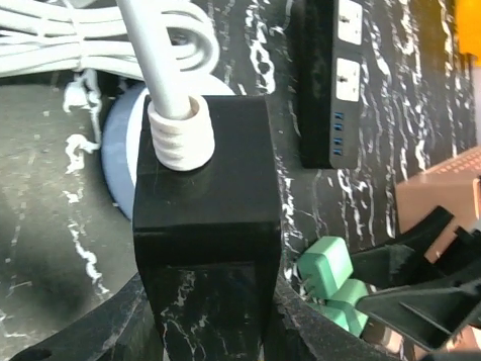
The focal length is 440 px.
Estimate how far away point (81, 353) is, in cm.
7.3
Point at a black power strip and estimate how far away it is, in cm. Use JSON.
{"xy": [330, 37], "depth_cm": 36.6}
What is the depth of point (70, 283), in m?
0.25
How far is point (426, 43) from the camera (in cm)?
60.0
